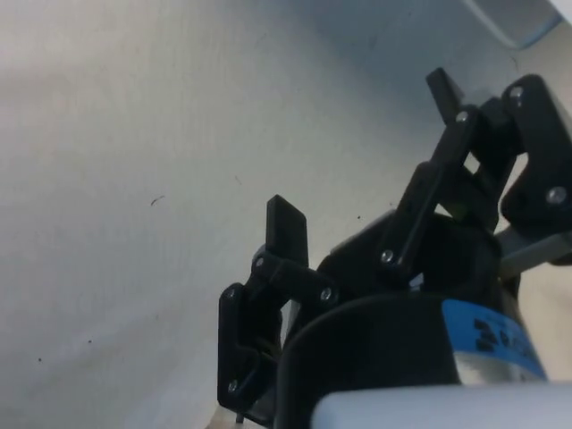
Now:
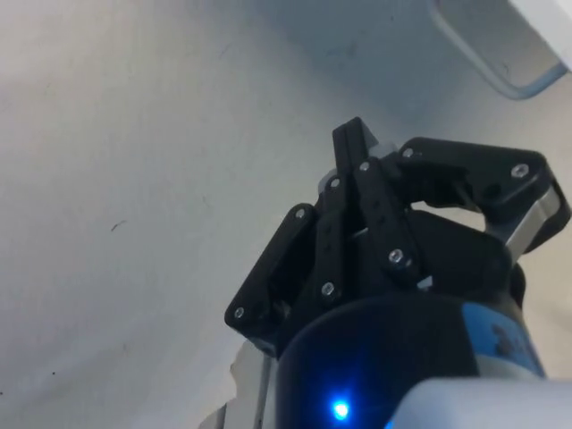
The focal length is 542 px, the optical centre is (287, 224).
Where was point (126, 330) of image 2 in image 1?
[158, 301]
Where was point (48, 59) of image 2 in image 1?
[104, 47]
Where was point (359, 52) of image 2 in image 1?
[380, 46]
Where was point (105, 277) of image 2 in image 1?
[142, 250]
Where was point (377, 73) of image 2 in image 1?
[395, 66]
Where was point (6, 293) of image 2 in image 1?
[52, 262]
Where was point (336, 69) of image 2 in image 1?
[358, 61]
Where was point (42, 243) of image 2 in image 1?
[87, 215]
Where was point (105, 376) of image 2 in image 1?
[136, 346]
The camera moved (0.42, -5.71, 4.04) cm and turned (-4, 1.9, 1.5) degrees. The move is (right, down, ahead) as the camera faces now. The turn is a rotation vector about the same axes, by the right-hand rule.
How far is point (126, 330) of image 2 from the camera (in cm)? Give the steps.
In image 1: (158, 301)
Lens distortion: small
Without the rotation = (158, 301) rotated by (4, -1.9, -1.5) degrees = (141, 267)
Disparity in y = 267 - 330 = -63 px
Pixels from centre = 267 - 224 = 43 px
Depth = (focal length * move down - pixels from centre * move ahead) / disparity = (542 * (-5.71) - 43 * 4.04) / (-63) = (-3094.82 - 173.72) / (-63) = -3268.54 / (-63) = 51.9 cm
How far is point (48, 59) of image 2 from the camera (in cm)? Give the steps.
In image 1: (104, 47)
Lens distortion: small
Without the rotation = (104, 47) rotated by (4, -1.9, -1.5) degrees = (73, 7)
Disparity in y = 7 - 59 = -52 px
Pixels from centre = 7 - 224 = -217 px
Depth = (focal length * move down - pixels from centre * move ahead) / disparity = (542 * (-5.71) - (-217) * 4.04) / (-52) = (-3094.82 - (-876.68)) / (-52) = -2218.14 / (-52) = 42.7 cm
